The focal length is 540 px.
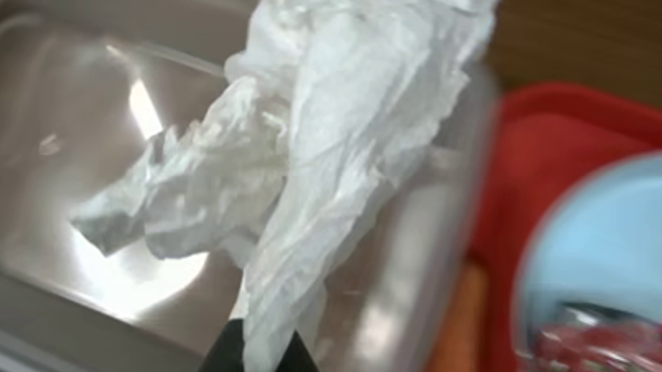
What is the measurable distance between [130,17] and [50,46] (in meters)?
0.070

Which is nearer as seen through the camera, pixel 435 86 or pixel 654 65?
pixel 435 86

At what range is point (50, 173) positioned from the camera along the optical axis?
0.309 m

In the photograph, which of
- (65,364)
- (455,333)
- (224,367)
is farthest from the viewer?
(455,333)

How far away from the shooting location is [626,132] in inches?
12.53

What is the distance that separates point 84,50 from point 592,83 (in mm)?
310

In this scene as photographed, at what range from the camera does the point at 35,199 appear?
30.6 centimetres

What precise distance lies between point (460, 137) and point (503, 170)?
4.07 inches

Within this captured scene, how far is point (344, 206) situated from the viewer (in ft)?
0.295

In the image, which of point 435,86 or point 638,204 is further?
point 638,204

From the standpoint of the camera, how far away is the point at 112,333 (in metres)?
0.296

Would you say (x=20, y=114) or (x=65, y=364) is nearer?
(x=65, y=364)

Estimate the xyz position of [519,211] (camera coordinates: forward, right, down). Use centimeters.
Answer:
(31.3, 10.3, 1.4)

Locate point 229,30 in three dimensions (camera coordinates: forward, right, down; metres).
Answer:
(0.263, -0.051, -0.079)

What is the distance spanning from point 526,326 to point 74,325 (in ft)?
0.807

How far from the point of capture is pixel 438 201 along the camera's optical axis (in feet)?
0.730

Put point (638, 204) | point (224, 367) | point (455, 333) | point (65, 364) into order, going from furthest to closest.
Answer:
point (638, 204) → point (455, 333) → point (65, 364) → point (224, 367)

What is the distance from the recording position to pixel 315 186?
8.8 centimetres

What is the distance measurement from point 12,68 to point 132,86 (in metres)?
0.083

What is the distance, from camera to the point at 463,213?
218 millimetres

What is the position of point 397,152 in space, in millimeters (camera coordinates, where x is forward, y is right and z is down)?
(93, 11, -6)

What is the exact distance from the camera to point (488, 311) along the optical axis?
30.4cm

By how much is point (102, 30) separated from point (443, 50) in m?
0.294
